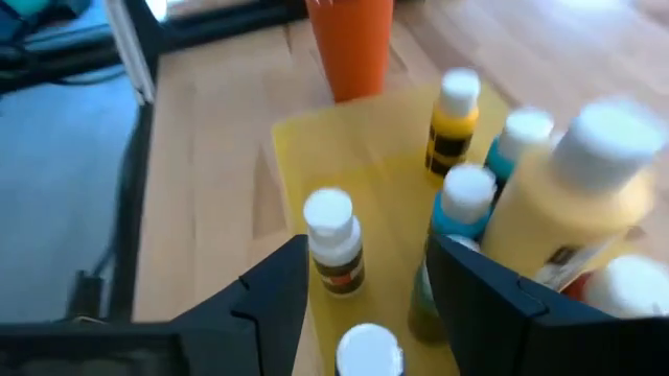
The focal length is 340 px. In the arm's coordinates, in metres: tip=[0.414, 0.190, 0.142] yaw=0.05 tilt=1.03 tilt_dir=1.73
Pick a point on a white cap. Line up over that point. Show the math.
White cap: pixel (470, 187)
Where the gripper would land: (397, 352)
Error right in the image ~ 0.050 m
Error up in the image ~ 0.061 m
Image right, in the arm's axes = (cos(yaw), sin(yaw)) = (cos(0.05), sin(0.05)) = (0.999, 0.050)
Image up, in the arm's axes = (-sin(yaw), cos(yaw)) = (-0.050, 0.999)
Move = error right * image right + error up * image up = 0.050 * (0.999, 0.050) + 0.061 * (-0.050, 0.999) = (0.047, 0.063) m
Goal = tip + move = (0.414, 0.190) + (0.047, 0.063) = (0.461, 0.253) m
Distance to move = sqrt(0.047**2 + 0.063**2) = 0.079 m
Already lined up (within 0.02 m)? 0.079 >= 0.02, so no
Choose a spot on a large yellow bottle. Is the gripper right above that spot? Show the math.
Large yellow bottle: pixel (577, 194)
Where the gripper would land: (397, 352)
Error right in the image ~ 0.078 m
Error up in the image ~ 0.024 m
Image right, in the arm's axes = (cos(yaw), sin(yaw)) = (cos(0.05), sin(0.05)) = (0.999, 0.050)
Image up, in the arm's axes = (-sin(yaw), cos(yaw)) = (-0.050, 0.999)
Move = error right * image right + error up * image up = 0.078 * (0.999, 0.050) + 0.024 * (-0.050, 0.999) = (0.077, 0.028) m
Goal = tip + move = (0.414, 0.190) + (0.077, 0.028) = (0.491, 0.218) m
Distance to move = sqrt(0.077**2 + 0.028**2) = 0.082 m
Lined up (within 0.02 m)? 0.082 >= 0.02, so no
